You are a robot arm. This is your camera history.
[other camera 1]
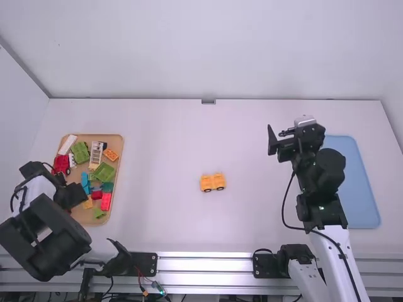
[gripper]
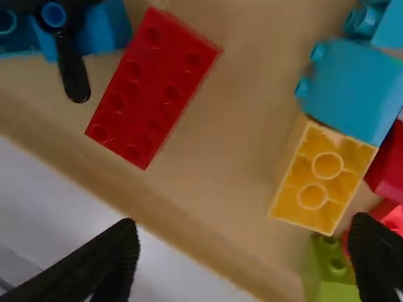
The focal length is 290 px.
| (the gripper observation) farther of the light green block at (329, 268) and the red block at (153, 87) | The light green block |
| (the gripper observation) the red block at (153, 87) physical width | 3.2 cm |
